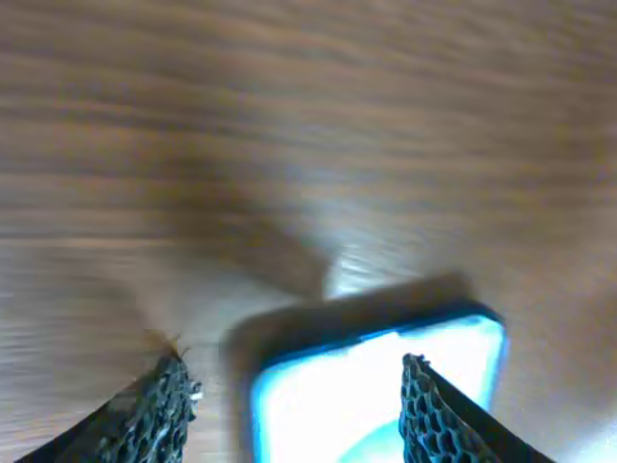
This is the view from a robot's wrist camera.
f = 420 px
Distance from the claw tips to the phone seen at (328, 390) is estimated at 0.013 metres.
